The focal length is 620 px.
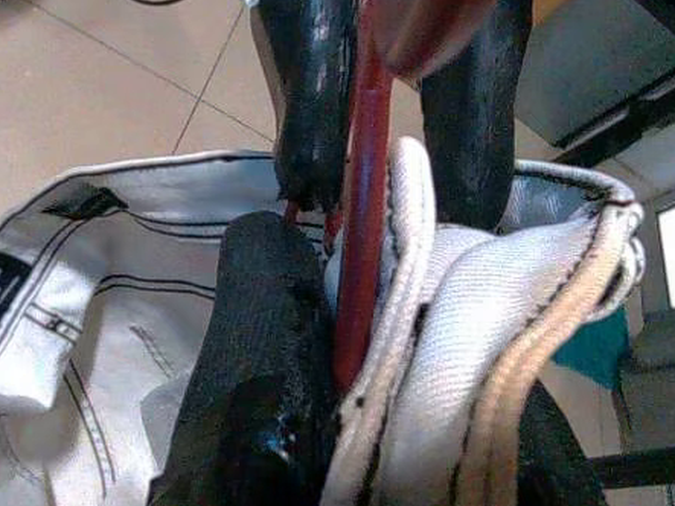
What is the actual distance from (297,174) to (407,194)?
0.03 metres

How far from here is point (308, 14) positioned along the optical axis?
101 millimetres

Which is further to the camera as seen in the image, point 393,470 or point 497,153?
point 497,153

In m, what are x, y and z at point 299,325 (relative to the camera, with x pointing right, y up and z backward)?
(-0.004, -0.008, -0.065)

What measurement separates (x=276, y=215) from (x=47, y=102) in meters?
0.95

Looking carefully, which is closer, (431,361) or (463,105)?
(431,361)

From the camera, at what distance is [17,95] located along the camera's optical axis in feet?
2.90

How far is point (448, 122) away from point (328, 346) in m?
0.05

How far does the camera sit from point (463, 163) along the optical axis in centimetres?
10.1

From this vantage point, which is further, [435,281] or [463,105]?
[463,105]

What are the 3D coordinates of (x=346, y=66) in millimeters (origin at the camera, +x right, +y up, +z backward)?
(1, 31, -100)

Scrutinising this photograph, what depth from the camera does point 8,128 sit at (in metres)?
0.86

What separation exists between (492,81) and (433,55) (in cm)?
4.5

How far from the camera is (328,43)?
0.10m

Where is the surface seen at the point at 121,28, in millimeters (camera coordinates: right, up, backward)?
(-380, 392, -1018)

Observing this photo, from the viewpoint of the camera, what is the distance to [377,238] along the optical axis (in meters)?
0.07

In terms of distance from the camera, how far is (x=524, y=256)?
0.211 feet

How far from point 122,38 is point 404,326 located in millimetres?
1091

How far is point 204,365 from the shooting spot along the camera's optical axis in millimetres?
64

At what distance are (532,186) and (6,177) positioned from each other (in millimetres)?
898

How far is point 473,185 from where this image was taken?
101 mm
